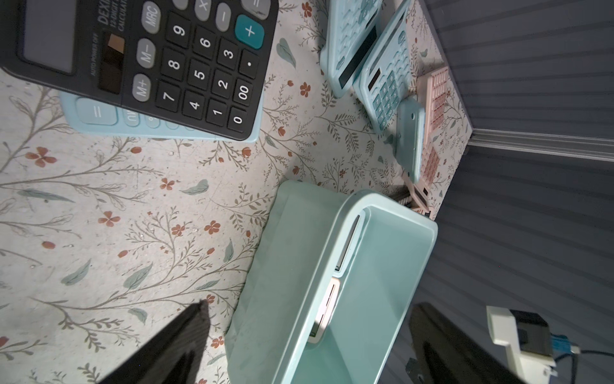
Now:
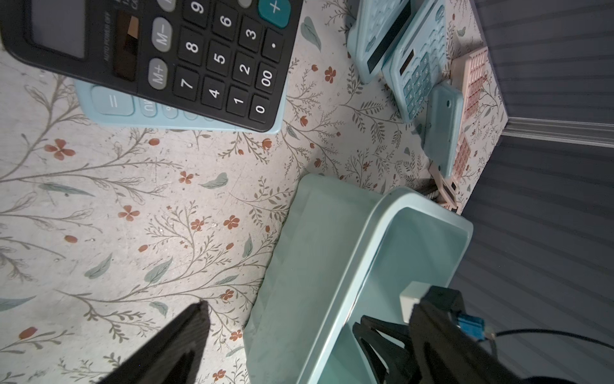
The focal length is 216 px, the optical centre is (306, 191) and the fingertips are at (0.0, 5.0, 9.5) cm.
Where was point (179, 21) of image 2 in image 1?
[163, 42]
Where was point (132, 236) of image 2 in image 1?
[112, 242]
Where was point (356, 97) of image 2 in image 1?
[330, 110]
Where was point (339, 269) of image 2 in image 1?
[312, 268]
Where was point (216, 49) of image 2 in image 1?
[197, 66]
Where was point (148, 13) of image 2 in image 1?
[134, 35]
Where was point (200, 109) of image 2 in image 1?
[181, 120]
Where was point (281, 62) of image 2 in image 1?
[257, 79]
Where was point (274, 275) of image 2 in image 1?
[255, 279]
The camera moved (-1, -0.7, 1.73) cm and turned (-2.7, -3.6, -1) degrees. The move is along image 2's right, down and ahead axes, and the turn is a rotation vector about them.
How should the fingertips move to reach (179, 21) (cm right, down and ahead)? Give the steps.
Match in image 1: (163, 42)
Lens distortion: small
Corrected for the turn = (163, 42) rotated by (2.7, 3.6, 1) degrees = (180, 30)
Disparity in y = 30 - 21 = 9 px, too small to triangulate
Depth: about 13.3 cm
Right of the camera: about -7.8 cm
Down from the camera: about -9.9 cm
From the fingertips = (right, down, depth) - fingertips = (-7.8, -9.9, 13.3) - (0.0, 5.0, 9.5) = (-7.8, -14.9, 3.8) cm
Between the fingers? no
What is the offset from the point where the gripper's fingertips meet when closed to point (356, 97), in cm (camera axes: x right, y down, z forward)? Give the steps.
Match in image 1: (330, 110)
Lens distortion: small
Corrected for the turn = (330, 110) rotated by (2.7, 3.6, 1) degrees = (346, 98)
Disparity in x = 346 - 356 = -10 px
Pixels from centre = 346 - 306 = 40 px
Depth = (focal length * move right - pixels from centre * move ahead) / disparity = (216 * (-1) - 40 * 1.73) / (-10) = (-216 - 69.2) / (-10) = -285.2 / (-10) = 28.5 cm
Right of the camera: about 6.6 cm
Down from the camera: about -11.7 cm
From the fingertips = (right, down, depth) - fingertips = (6.6, -11.7, 28.5) - (0.0, 5.0, 9.5) = (6.6, -16.7, 19.0) cm
Between the fingers? no
